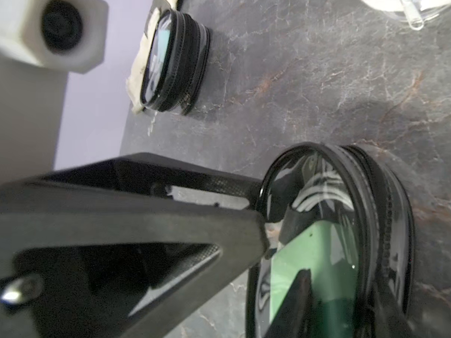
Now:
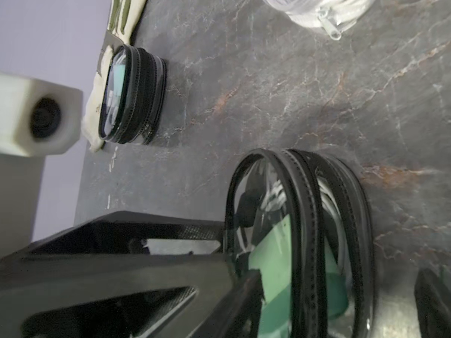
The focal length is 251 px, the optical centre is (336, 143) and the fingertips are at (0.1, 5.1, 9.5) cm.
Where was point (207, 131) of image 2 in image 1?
[247, 114]
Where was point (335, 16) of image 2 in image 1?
out of view
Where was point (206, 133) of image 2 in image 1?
[245, 115]
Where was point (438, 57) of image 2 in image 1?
out of view
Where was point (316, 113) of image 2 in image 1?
[377, 117]
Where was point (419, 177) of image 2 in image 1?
out of view
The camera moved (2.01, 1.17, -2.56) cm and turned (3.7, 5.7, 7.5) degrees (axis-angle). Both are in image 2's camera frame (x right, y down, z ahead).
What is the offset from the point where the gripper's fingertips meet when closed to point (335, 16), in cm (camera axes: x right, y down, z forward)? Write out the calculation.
Same point in image 1: out of view, so can't triangulate
Depth by eye ≈ 14.4 cm
Right of the camera ≈ -0.1 cm
Down from the camera ≈ -6.8 cm
Offset = (right, down, depth) - fingertips = (-0.1, -6.8, 14.4) - (0.1, 5.1, 9.5) = (-0.2, -11.9, 4.9) cm
Between the fingers? no
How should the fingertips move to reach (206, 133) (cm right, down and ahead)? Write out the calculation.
Same point in image 1: (245, 115)
Lens distortion: small, but non-square pixels can throw off triangulation
Depth by eye ≈ 22.9 cm
Right of the camera = (x - centre x) * depth / focal length = (206 - 336) * 22.9 / 251 = -11.9 cm
Down from the camera = (y - centre y) * depth / focal length = (133 - 143) * 22.9 / 251 = -0.9 cm
Offset = (right, down, depth) - fingertips = (-11.9, -0.9, 22.9) - (0.1, 5.1, 9.5) = (-12.0, -6.0, 13.4) cm
Between the fingers? no
